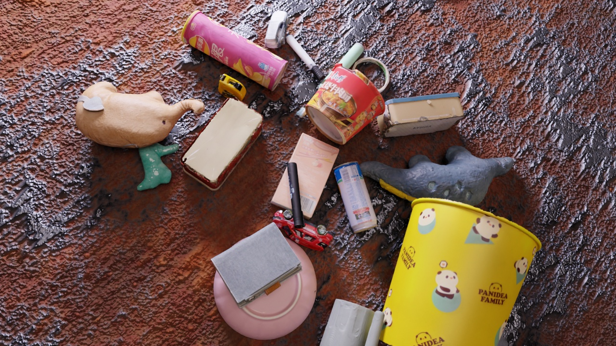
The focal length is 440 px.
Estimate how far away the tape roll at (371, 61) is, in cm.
97.4
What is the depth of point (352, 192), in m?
0.847
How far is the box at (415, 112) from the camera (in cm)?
92.9
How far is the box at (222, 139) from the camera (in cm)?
84.3
